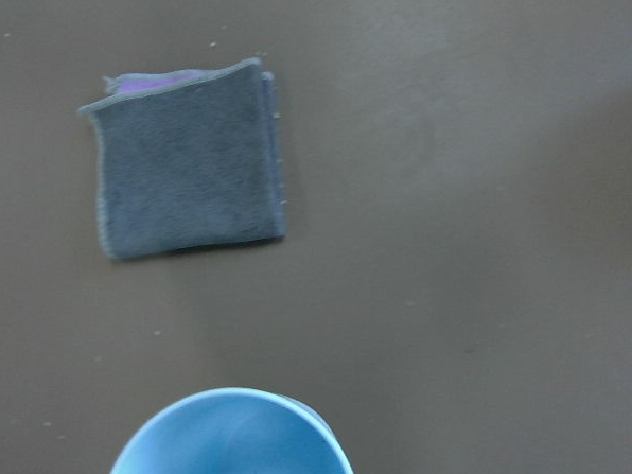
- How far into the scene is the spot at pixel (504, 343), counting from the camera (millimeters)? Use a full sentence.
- The spot at pixel (504, 343) sits 290 mm from the camera.
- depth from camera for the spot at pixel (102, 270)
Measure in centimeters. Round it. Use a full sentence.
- In this image, the depth of the spot at pixel (102, 270) is roughly 33 cm.
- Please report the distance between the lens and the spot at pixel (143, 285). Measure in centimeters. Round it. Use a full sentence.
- The camera is separated from the spot at pixel (143, 285) by 33 cm.
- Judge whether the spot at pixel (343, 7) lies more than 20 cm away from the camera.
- yes
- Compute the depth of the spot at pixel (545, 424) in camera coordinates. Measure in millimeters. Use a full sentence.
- The z-distance from the camera to the spot at pixel (545, 424) is 279 mm.
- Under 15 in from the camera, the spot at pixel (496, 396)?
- yes
